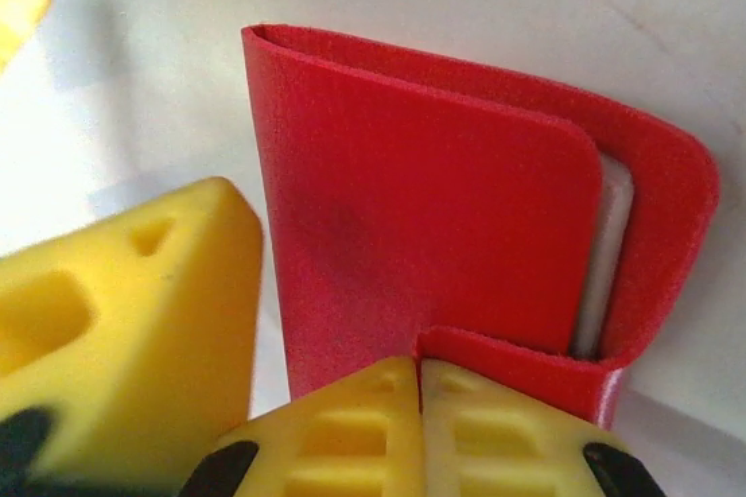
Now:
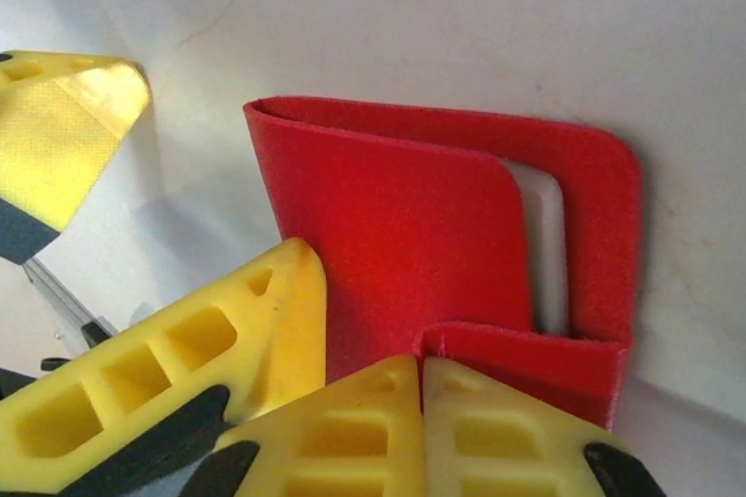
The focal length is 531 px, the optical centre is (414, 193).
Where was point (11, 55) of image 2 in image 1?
out of view
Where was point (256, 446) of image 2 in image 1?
on the gripper
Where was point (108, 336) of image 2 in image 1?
hidden
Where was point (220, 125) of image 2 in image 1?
[196, 64]
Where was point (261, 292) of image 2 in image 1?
moved
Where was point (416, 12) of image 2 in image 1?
out of view
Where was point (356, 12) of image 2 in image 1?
out of view
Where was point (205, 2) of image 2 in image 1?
out of view
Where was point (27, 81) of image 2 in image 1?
out of view
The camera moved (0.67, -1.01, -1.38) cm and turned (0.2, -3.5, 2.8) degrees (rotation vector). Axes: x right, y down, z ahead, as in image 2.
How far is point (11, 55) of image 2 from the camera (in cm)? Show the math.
Match in image 1: out of view, so can't triangulate
Estimated depth ≈ 16.2 cm
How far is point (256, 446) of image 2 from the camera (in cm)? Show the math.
Match in image 1: it moves with the camera, so can't triangulate
Estimated depth ≈ 6.3 cm
